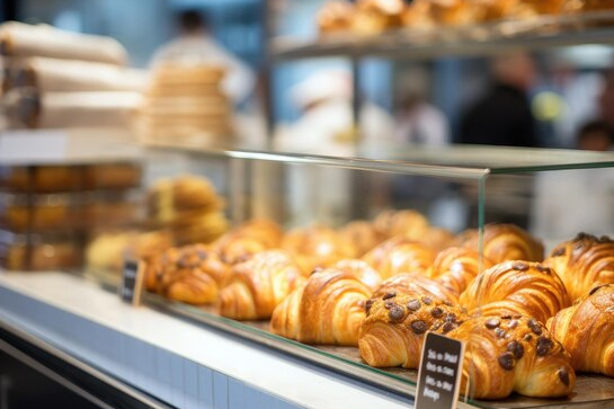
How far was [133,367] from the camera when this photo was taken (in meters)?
2.18

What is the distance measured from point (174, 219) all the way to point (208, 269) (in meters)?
0.52

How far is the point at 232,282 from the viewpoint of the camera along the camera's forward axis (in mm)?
2117

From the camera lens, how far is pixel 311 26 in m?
4.00

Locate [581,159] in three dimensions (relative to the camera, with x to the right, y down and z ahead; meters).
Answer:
(0.51, -0.08, 1.79)

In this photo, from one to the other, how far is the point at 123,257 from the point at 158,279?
1.43 ft

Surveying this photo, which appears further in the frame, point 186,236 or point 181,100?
point 181,100

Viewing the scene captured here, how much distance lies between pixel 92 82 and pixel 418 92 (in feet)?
19.3

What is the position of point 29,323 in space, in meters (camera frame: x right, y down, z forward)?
(-0.79, 0.34, 2.76)

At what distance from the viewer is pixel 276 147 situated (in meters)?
2.58

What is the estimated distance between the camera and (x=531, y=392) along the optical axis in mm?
1489

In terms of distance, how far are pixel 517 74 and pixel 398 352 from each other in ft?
15.4

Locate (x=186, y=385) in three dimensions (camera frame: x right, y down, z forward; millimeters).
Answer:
(-245, 368, 1957)

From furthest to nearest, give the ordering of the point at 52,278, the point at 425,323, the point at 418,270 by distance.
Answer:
1. the point at 52,278
2. the point at 418,270
3. the point at 425,323

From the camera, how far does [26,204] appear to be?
318 centimetres

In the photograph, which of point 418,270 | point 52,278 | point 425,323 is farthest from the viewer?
point 52,278

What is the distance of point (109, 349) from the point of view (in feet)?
7.50

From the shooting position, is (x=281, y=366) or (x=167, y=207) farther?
(x=167, y=207)

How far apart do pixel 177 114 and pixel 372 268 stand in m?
1.64

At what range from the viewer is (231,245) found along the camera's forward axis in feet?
8.07

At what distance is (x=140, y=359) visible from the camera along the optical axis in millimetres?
2144

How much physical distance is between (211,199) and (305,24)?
1553mm

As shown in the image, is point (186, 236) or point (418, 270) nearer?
point (418, 270)
